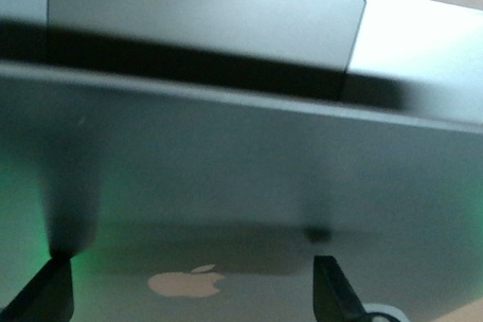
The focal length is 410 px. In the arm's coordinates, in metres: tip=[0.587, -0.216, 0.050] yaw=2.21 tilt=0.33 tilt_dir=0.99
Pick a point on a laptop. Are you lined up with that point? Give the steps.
Laptop: pixel (197, 196)
Going straight down, the gripper lands at: (194, 265)
Offset right in the picture ≈ 0.001 m
Offset up in the picture ≈ 0.050 m
Picture right, in the arm's axes = (cos(yaw), sin(yaw)) = (cos(2.21), sin(2.21)) = (-0.597, 0.803)
Picture up, in the arm's axes = (-sin(yaw), cos(yaw)) = (-0.803, -0.597)
Move = offset right × picture right + offset up × picture up = 0.001 × (-0.597, 0.803) + 0.050 × (-0.803, -0.597) = (-0.041, -0.029) m
Target = tip + move = (0.587, -0.216) + (-0.041, -0.029) = (0.546, -0.245) m
Length of the move = √((-0.041)² + (-0.029)²) = 0.050 m
Lined up (within 0.02 m)? 0.050 ≥ 0.02, so no
